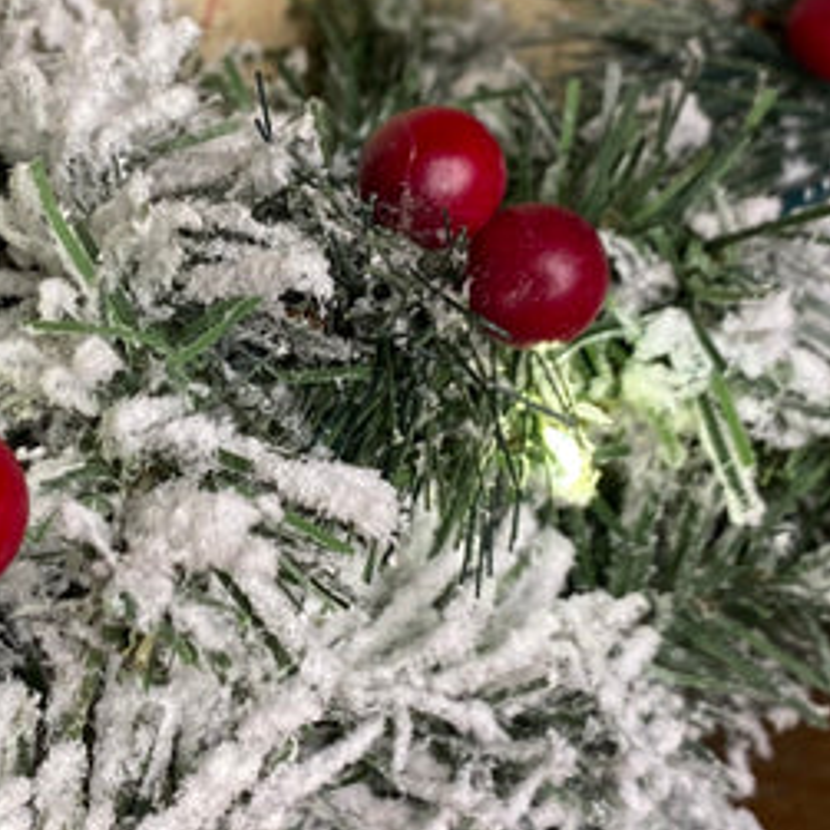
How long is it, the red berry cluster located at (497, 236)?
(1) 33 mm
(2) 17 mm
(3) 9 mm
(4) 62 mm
(1) 33 mm
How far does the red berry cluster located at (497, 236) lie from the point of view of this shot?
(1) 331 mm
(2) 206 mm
(1) 331 mm
